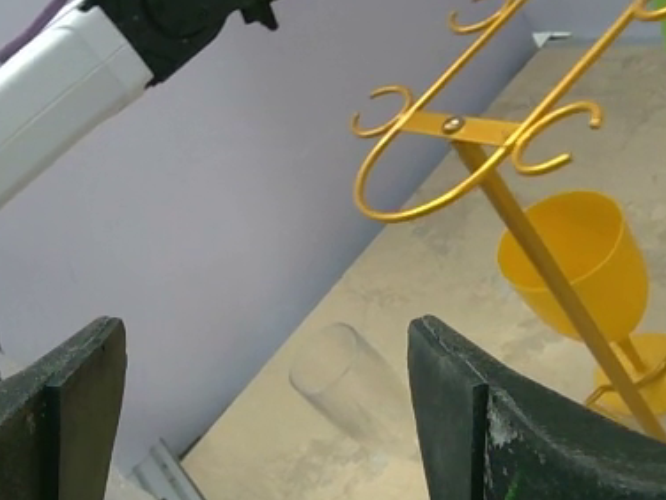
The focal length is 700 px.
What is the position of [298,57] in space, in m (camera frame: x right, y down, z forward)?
(-0.041, -0.225, 0.815)

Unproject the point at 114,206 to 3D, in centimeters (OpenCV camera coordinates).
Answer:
(-23.9, -4.7, 74.2)

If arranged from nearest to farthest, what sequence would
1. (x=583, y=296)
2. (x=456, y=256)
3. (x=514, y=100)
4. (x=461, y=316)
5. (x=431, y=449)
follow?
(x=431, y=449) → (x=583, y=296) → (x=461, y=316) → (x=456, y=256) → (x=514, y=100)

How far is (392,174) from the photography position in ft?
2.987

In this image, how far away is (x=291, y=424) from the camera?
73.8 cm

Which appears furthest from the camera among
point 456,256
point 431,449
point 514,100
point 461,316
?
point 514,100

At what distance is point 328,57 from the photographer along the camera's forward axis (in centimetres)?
83.6

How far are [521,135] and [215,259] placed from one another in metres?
0.589

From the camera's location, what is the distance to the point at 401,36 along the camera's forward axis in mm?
882

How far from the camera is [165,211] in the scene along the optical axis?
0.773 meters

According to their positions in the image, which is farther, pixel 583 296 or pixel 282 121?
pixel 282 121

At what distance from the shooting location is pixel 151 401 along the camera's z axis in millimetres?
815

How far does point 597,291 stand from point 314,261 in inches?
19.15

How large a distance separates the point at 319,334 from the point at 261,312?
41.3 centimetres

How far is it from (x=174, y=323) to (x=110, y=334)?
2.285 ft

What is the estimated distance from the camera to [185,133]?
765 mm

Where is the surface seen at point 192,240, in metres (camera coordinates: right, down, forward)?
(-0.163, -0.011, 0.796)

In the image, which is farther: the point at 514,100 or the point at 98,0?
the point at 514,100

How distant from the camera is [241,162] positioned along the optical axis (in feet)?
2.648

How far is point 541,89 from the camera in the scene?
0.886m

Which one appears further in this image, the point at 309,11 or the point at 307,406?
the point at 309,11

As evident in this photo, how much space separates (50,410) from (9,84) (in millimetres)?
289

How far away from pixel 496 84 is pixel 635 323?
1.887 feet
